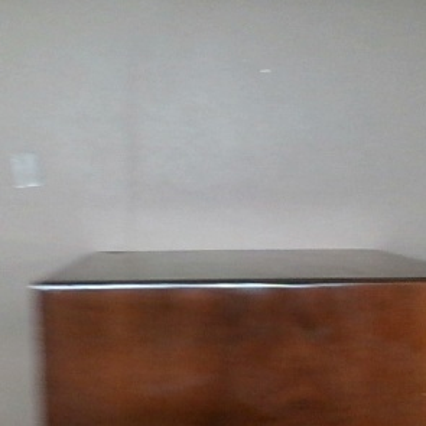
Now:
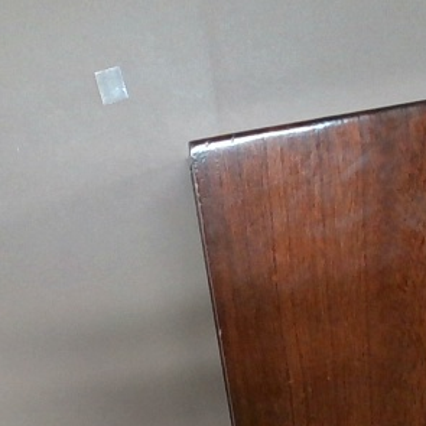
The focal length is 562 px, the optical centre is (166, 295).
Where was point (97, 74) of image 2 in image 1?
[13, 157]
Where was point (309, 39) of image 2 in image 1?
[229, 158]
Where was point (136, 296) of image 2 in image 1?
[23, 379]
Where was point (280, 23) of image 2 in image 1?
[203, 138]
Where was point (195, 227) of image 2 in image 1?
hidden
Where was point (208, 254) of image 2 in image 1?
[41, 396]
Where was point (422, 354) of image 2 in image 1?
out of view
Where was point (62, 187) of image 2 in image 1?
out of view
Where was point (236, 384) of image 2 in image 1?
out of view
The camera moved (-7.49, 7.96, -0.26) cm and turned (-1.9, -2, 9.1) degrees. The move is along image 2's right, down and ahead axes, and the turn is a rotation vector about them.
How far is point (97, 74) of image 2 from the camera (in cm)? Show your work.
Match in image 1: (13, 157)
Lens distortion: small
Without the rotation = (13, 157) rotated by (1.9, 2, -9.1) degrees = (11, 163)
Parallax in y = 163 − 74 = 89 px
Pixels from centre = 163 − 295 = -132 px
Depth = (focal length × move down − pixels from centre × move ahead) ÷ parallax = (562 × 7.96 − (-132) × (-0.26)) ÷ 89 = (4473.52 − 34.32) ÷ 89 = 4439.2 ÷ 89 = 49.9 cm
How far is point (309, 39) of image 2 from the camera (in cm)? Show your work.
Match in image 1: (229, 158)
Lens distortion: small
Without the rotation = (229, 158) rotated by (1.9, 2, -9.1) degrees = (225, 128)
Parallax in y = 128 − 39 = 89 px
Pixels from centre = 128 − 295 = -167 px
Depth = (focal length × move down − pixels from centre × move ahead) ÷ parallax = (562 × 7.96 − (-167) × (-0.26)) ÷ 89 = (4473.52 − 43.42) ÷ 89 = 4430.1 ÷ 89 = 49.8 cm
